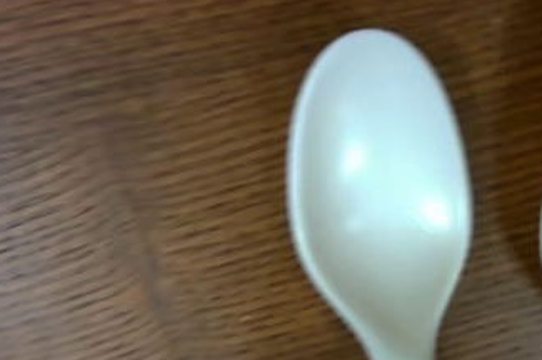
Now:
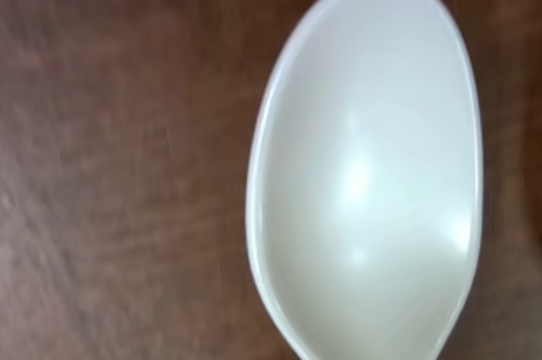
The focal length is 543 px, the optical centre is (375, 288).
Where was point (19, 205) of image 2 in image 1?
[115, 211]
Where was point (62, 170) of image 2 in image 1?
[150, 185]
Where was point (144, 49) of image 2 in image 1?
[217, 96]
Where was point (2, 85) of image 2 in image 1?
[111, 122]
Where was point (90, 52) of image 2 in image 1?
[177, 99]
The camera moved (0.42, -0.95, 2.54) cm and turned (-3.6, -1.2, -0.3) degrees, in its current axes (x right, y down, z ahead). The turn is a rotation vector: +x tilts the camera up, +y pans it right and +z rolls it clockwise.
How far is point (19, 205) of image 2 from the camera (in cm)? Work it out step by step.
Match in image 1: (115, 211)
Lens distortion: small
Without the rotation = (115, 211) rotated by (3.6, 1.2, 0.3) degrees = (127, 175)
Shift in x = 127 − 19 = 108 px
Pixels from centre = 127 − 375 = -248 px
Depth = (focal length × move right − pixels from centre × move ahead) ÷ shift = (543 × 0.42 − (-248) × 2.54) ÷ 108 = (228.06 − (-629.92)) ÷ 108 = 857.98 ÷ 108 = 7.9 cm
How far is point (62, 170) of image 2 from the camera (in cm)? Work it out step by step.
Match in image 1: (150, 185)
Lens distortion: small
Without the rotation = (150, 185) rotated by (3.6, 1.2, 0.3) degrees = (161, 149)
Shift in x = 161 − 62 = 99 px
Pixels from centre = 161 − 375 = -214 px
Depth = (focal length × move right − pixels from centre × move ahead) ÷ shift = (543 × 0.42 − (-214) × 2.54) ÷ 99 = (228.06 − (-543.56)) ÷ 99 = 771.62 ÷ 99 = 7.8 cm
